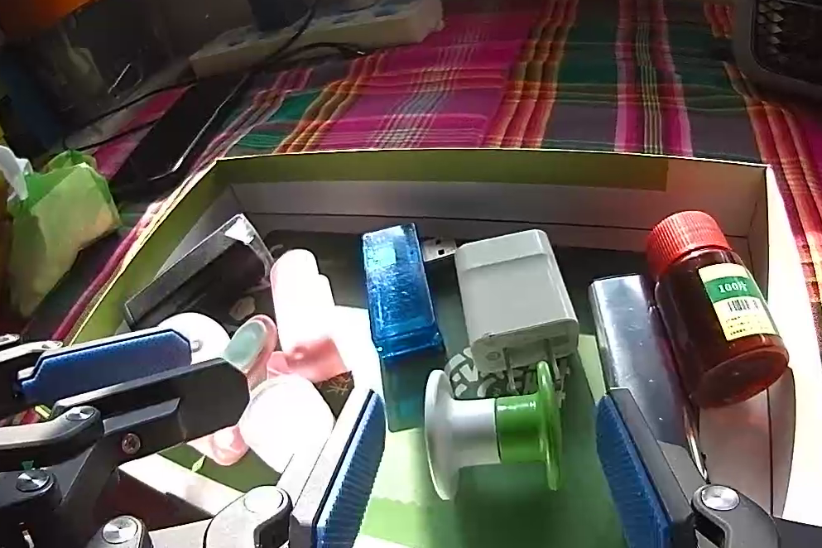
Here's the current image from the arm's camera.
If this photo were rotated 90 degrees counterclockwise, would the red-capped amber bottle at column 718, row 305 end up below or above the white charger? Answer in JSON.
Answer:
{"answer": "above"}
If this photo were flipped top to bottom, would the red-capped amber bottle at column 718, row 305 appear to the right or left of the white charger? Answer in JSON.
Answer:
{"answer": "right"}
